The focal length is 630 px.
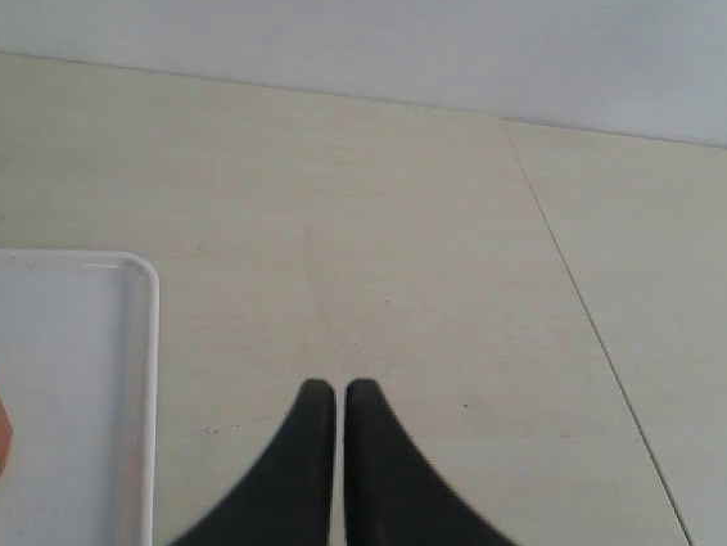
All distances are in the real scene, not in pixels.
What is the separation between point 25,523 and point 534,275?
0.45 m

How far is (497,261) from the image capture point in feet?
1.98

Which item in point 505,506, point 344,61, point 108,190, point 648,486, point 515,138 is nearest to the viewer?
point 505,506

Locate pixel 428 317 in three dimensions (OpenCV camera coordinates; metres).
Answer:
(0.055, 0.038, 0.538)

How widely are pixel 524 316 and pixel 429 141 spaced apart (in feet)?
0.79

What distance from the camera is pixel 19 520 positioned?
0.36 metres

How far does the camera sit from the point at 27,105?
1.932ft

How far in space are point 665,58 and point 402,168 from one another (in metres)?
0.35

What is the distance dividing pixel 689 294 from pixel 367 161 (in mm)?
349

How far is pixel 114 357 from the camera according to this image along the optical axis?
1.456 ft

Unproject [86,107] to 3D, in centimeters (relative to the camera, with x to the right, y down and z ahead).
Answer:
(-26.7, -16.0, 60.7)

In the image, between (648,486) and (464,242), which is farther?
(464,242)

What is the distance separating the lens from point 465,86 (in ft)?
2.41

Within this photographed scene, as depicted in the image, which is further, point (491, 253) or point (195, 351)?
point (491, 253)

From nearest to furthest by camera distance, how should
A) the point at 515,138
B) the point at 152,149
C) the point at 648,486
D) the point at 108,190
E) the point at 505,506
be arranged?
the point at 505,506 → the point at 648,486 → the point at 108,190 → the point at 152,149 → the point at 515,138

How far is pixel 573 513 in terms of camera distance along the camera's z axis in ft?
1.50

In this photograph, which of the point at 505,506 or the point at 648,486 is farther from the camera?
the point at 648,486

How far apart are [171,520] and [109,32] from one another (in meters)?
0.48

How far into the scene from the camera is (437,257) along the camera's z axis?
1.931 ft

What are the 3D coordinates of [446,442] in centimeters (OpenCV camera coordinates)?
(6.0, 12.3, 46.5)

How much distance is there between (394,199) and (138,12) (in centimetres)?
31.2

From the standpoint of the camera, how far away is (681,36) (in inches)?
28.21

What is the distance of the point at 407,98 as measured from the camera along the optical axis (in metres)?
0.74
